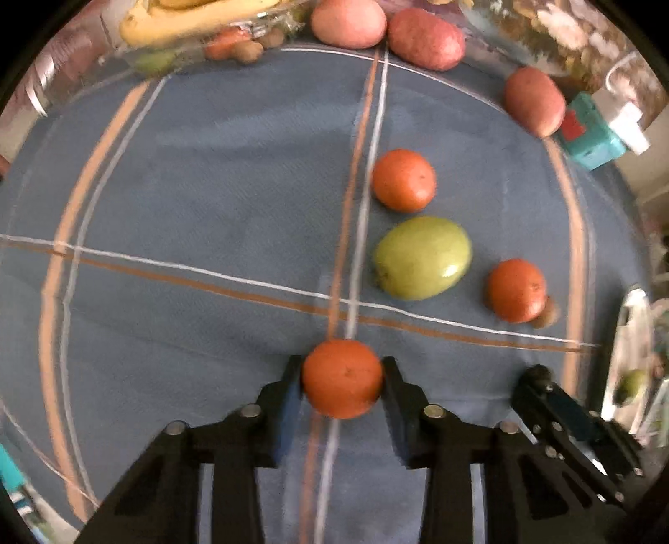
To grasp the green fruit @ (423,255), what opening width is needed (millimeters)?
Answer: Approximately 37 millimeters.
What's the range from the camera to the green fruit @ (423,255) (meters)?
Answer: About 0.108 meters.
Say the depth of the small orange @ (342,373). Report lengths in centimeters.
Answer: Roughly 10.1 centimeters.
